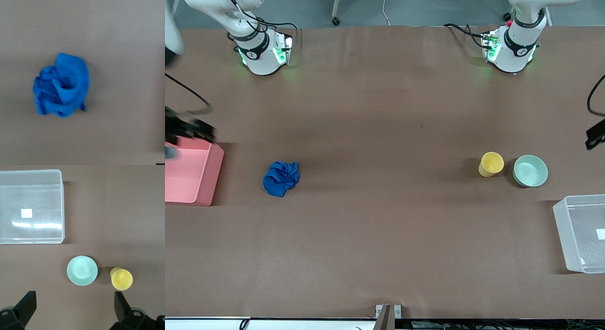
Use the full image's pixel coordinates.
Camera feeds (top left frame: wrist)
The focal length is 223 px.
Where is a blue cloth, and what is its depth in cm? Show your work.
Position in the image: (61, 84)
Endpoints: (57, 115), (65, 54)
Span in the image = √((65 - 57)² + (115 - 54)²) = 62 px
Real span ≈ 12.3 cm
Distance from the camera = focal length × real span / span in the image = 223 × 12.3 / 62 = 44.2 cm
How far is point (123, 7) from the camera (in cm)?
43.5
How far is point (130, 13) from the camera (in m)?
0.438
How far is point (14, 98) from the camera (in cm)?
48.0
